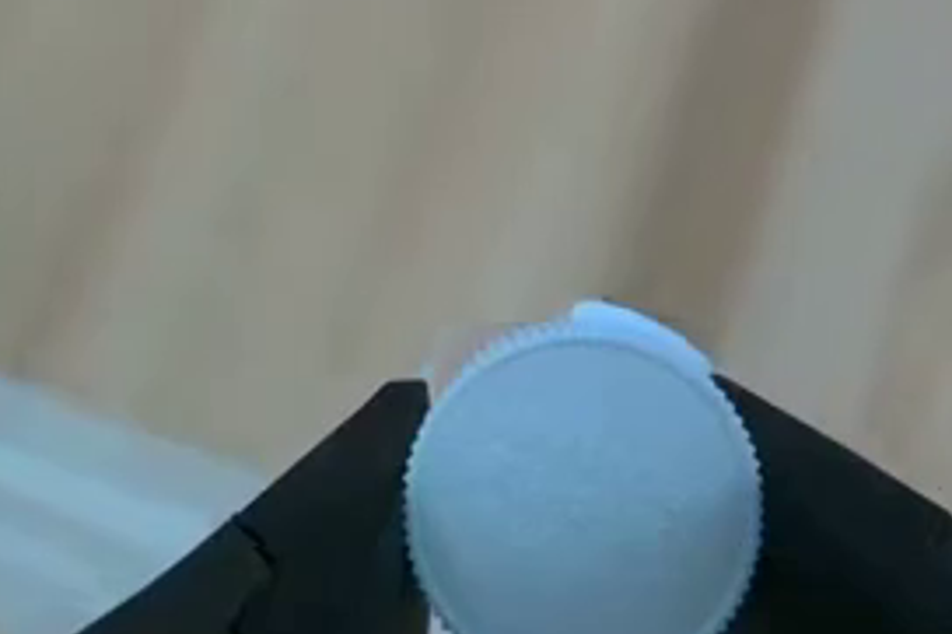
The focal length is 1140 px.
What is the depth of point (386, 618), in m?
0.07
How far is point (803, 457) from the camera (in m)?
0.09
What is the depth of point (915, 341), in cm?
32.8
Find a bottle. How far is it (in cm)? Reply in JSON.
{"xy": [582, 509], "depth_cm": 8.0}
